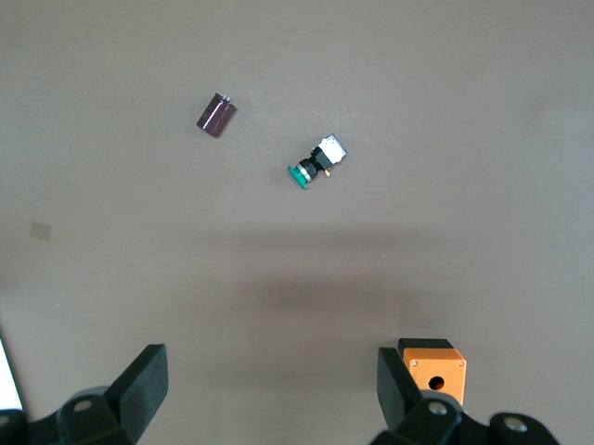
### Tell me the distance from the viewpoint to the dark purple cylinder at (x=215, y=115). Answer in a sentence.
The dark purple cylinder at (x=215, y=115) sits about 479 mm away.

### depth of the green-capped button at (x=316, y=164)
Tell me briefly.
490 mm from the camera.

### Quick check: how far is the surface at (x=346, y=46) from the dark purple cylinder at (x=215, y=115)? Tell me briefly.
200 mm

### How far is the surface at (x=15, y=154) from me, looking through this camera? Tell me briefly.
Around 514 mm.

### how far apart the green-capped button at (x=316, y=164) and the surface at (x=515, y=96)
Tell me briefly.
Somewhere around 291 mm.

